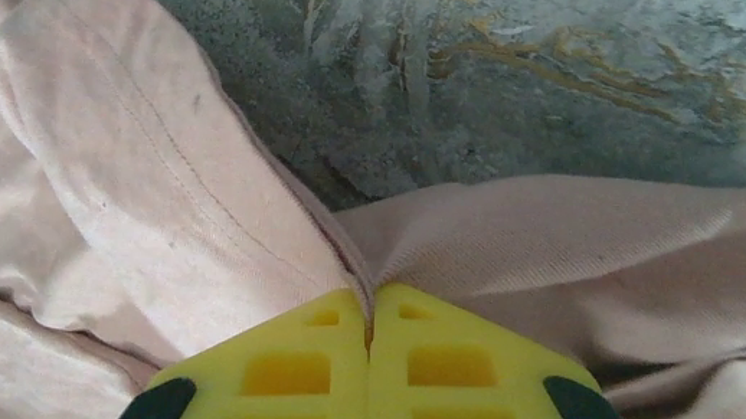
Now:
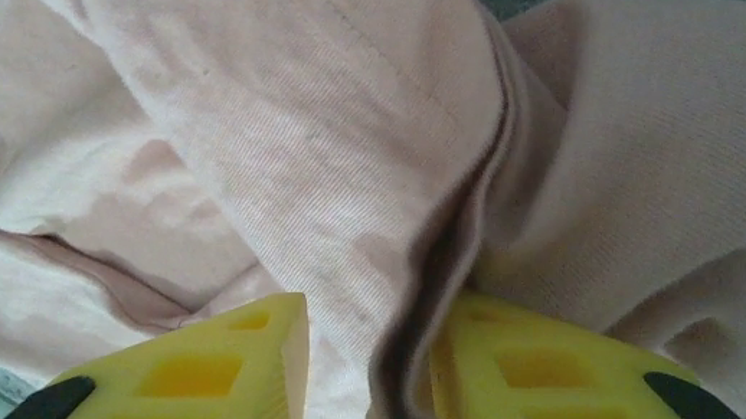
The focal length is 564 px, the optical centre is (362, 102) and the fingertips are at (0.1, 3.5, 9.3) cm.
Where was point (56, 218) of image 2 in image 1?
[89, 315]
